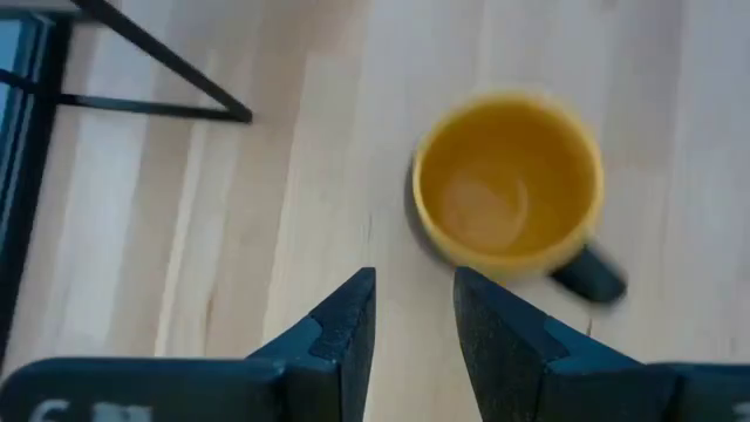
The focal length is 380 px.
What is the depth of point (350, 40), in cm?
31.1
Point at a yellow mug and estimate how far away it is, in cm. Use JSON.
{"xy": [509, 175], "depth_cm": 26.7}
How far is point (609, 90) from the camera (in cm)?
27.4
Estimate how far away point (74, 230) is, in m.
0.333
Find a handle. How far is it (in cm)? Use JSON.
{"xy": [590, 276], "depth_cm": 25.9}
